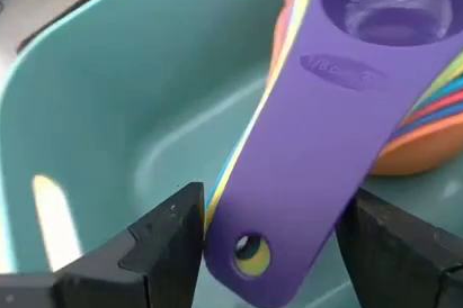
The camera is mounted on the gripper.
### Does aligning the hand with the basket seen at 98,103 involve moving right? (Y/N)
N

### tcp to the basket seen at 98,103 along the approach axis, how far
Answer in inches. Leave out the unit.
3.5

